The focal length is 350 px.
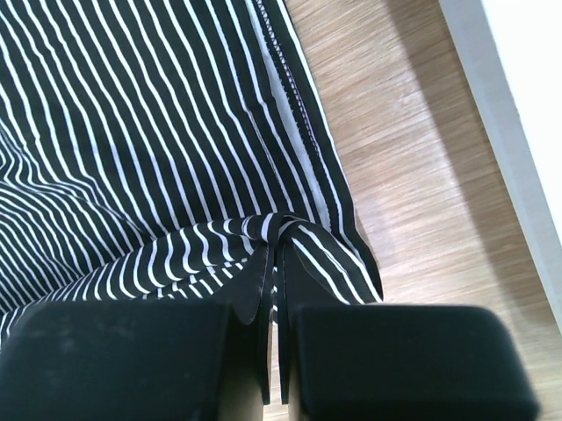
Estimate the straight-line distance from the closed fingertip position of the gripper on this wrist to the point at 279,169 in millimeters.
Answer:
62

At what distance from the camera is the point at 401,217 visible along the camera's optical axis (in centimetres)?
19.5

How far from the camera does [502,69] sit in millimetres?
114

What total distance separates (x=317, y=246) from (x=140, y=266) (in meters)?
0.11

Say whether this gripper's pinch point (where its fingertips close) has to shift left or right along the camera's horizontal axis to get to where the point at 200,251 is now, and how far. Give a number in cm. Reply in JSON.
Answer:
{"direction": "left", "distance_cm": 4.5}

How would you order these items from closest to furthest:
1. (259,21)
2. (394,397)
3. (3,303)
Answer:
(394,397) → (259,21) → (3,303)

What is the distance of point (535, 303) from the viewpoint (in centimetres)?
19.9

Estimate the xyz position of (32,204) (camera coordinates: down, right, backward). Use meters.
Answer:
(-0.004, -0.178, -0.242)

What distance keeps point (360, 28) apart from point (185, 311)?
6.56 inches

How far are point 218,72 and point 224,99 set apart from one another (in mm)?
14

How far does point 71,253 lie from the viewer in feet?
0.82

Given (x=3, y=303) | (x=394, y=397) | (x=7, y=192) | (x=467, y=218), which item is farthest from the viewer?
(x=3, y=303)

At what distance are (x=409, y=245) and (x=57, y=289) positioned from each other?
26.4 cm

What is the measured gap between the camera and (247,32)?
6.73 inches

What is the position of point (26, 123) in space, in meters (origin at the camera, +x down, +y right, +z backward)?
(-0.053, -0.157, -0.209)

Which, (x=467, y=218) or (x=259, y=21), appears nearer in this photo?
(x=259, y=21)

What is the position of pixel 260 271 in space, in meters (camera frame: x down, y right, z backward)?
(0.020, -0.007, -0.110)

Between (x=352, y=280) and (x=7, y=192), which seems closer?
(x=352, y=280)

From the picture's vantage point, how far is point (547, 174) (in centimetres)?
12.3

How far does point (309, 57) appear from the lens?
0.569 feet

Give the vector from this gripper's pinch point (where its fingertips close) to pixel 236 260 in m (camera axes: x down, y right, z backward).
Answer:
(0.010, -0.022, -0.041)

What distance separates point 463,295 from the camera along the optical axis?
20.6cm

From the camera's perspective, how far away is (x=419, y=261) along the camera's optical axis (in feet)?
0.67

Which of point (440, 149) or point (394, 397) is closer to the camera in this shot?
point (394, 397)

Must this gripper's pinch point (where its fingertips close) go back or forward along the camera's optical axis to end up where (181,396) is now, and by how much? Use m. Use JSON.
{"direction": "back", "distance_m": 0.113}

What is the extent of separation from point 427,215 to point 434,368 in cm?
17.5

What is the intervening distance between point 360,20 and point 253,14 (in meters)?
0.05
